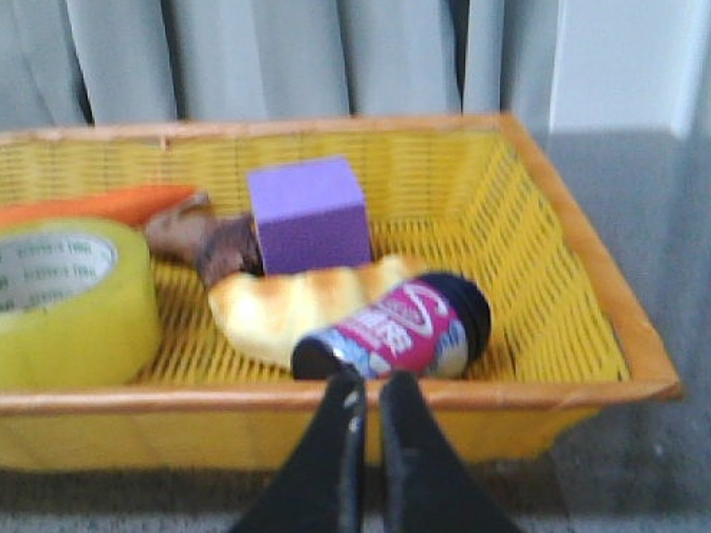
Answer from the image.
Question: How far is the orange carrot at column 75, row 206 laterally from where the fingertips are? No need to be exact.
Answer: left 173 millimetres

Question: The yellow basket at column 504, row 397 — how far ahead of the fingertips along the approach axis? No need to be exact.
Answer: about 84 millimetres

Question: Tell me which way, left or right, the TCP should go for the yellow basket at column 504, row 397.
Answer: right

Question: How far forward of the tool tip is the orange carrot at column 75, row 206, along the tool axis? No need to be exact.
Answer: about 311 millimetres

